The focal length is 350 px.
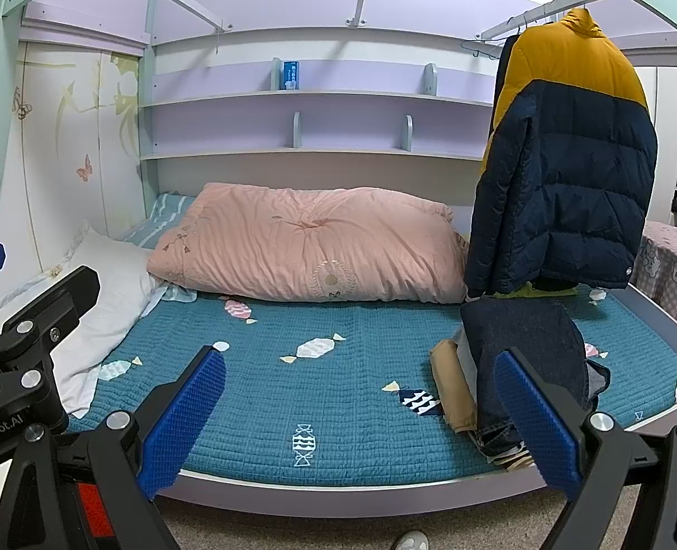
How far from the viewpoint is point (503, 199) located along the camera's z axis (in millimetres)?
689

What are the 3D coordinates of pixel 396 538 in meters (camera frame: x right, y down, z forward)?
(0.137, 0.690, 0.691)

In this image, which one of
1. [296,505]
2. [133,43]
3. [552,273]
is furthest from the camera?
[133,43]

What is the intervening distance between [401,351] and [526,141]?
556 mm

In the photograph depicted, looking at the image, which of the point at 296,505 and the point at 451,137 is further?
the point at 451,137

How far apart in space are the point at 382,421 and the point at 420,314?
408mm

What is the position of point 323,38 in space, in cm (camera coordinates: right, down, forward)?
(-7.6, -97.9, 118.8)

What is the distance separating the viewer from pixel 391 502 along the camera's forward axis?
51.1 cm

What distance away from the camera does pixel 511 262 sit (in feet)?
2.454

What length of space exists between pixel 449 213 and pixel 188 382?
124.5cm

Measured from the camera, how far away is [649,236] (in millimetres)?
786

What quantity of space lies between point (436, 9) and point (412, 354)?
4.494 feet

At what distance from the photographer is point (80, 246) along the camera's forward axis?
916 millimetres

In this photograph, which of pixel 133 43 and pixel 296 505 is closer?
pixel 296 505

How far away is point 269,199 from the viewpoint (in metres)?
1.125

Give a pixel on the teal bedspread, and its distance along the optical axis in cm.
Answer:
(334,393), 66.9 cm

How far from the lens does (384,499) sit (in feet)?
1.654

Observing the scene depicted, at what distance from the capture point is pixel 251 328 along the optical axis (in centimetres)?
86.8
